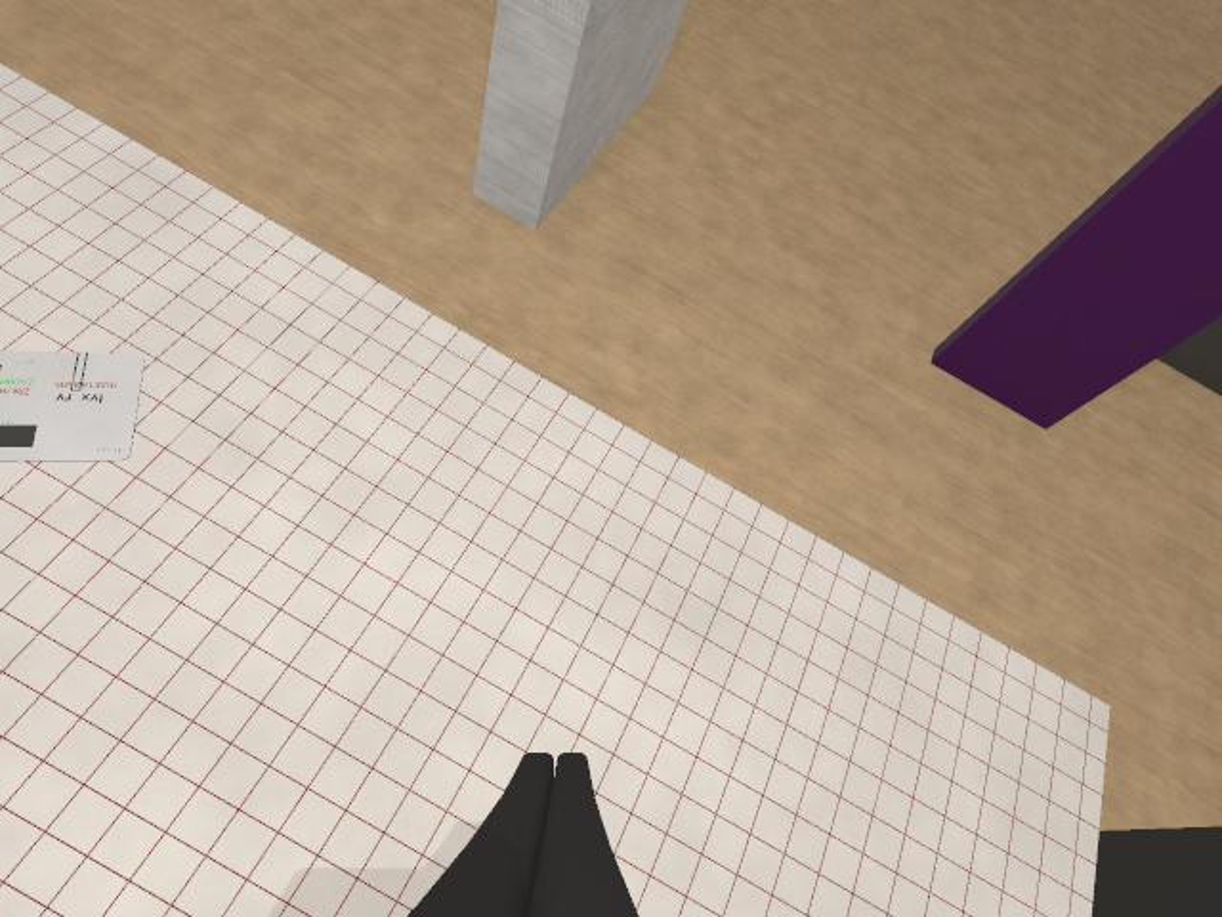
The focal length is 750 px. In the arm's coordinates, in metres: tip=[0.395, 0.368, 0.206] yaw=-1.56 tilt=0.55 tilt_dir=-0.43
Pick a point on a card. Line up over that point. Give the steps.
Card: at (67, 405)
Where the gripper would land: (469, 816)
Error right in the picture ≈ -0.185 m
Error up in the picture ≈ 0.157 m
Picture right, in the arm's axes = (cos(yaw), sin(yaw)) = (cos(-1.56), sin(-1.56)) = (0.011, -1.000)
Picture up, in the arm's axes = (-sin(yaw), cos(yaw)) = (1.000, 0.011)
Move = error right × picture right + error up × picture up = -0.185 × (0.011, -1.000) + 0.157 × (1.000, 0.011) = (0.155, 0.187) m
New position = tip + move = (0.395, 0.368) + (0.155, 0.187) = (0.550, 0.555) m
Length of the move = √(0.155² + 0.187²) = 0.243 m
Lined up already (within 0.02 m)? 0.243 ≥ 0.02, so no
